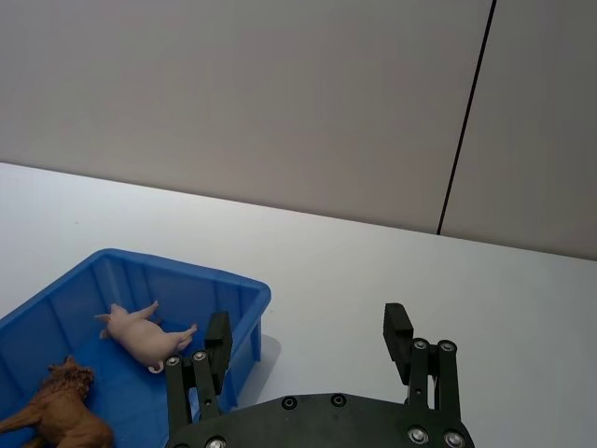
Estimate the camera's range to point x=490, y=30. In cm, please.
39.1cm

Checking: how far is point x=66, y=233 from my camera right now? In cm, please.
50.4cm

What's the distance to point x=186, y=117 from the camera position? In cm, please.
55.1cm

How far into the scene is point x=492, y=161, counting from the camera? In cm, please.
45.4cm

